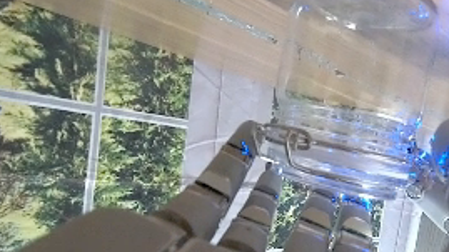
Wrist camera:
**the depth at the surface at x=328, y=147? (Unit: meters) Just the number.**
0.126

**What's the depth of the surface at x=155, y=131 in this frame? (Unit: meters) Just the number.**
0.574

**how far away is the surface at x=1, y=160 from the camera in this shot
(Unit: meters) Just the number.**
0.489

